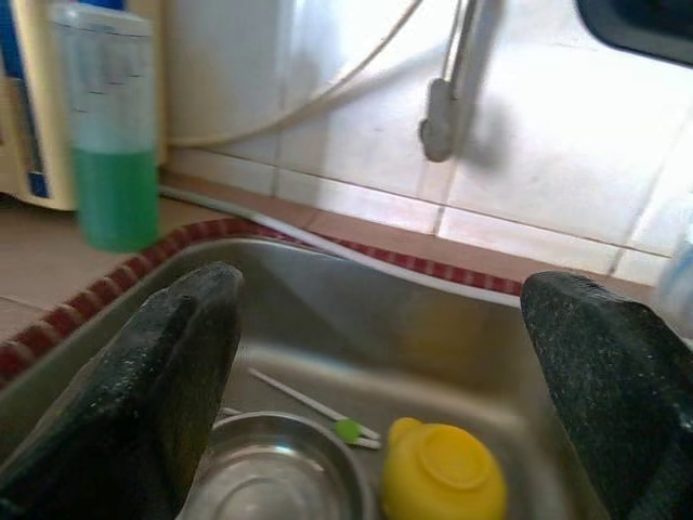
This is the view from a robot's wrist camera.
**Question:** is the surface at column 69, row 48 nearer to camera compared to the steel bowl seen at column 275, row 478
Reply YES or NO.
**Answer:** YES.

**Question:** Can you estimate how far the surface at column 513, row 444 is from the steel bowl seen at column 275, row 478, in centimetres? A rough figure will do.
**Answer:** Somewhere around 23 centimetres.

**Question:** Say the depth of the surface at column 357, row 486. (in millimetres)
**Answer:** The depth is 354 millimetres.

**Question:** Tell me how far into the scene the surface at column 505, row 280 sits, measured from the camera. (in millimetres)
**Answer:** The depth is 424 millimetres.

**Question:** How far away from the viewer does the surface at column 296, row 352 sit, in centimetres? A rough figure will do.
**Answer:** 48 centimetres or so.

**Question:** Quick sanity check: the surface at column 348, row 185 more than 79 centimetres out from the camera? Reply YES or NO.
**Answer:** NO.

